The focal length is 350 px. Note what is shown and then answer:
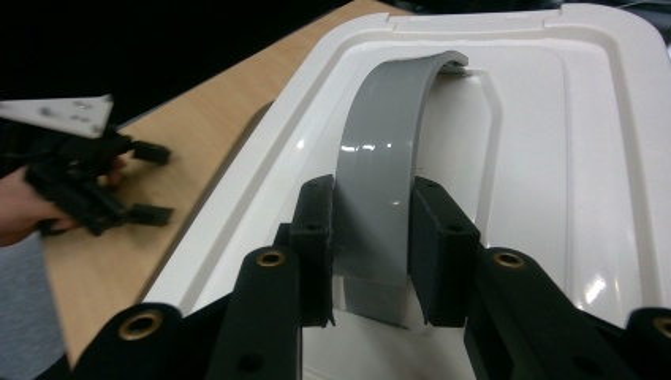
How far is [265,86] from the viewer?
0.49 metres

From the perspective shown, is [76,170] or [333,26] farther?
[333,26]

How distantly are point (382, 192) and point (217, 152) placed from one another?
35.4 centimetres

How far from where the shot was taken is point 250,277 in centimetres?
6.6

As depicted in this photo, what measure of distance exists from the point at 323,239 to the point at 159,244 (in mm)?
327

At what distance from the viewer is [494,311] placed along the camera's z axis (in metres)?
0.06

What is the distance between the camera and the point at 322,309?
80 millimetres

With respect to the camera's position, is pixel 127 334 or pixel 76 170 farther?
pixel 76 170

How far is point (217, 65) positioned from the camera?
0.71 m

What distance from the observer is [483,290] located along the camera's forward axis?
6.9cm

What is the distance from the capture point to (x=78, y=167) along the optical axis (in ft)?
1.05

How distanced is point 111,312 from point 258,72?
14.45 inches

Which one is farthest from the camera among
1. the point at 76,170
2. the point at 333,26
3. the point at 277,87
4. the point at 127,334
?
the point at 333,26

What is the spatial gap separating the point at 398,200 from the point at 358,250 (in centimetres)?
2.2

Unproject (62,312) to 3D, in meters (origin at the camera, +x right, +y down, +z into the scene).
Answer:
(-0.254, 0.115, 0.319)

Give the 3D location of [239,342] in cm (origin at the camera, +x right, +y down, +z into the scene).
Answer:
(-1.4, 2.3, 5.1)

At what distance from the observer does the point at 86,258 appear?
1.156 ft

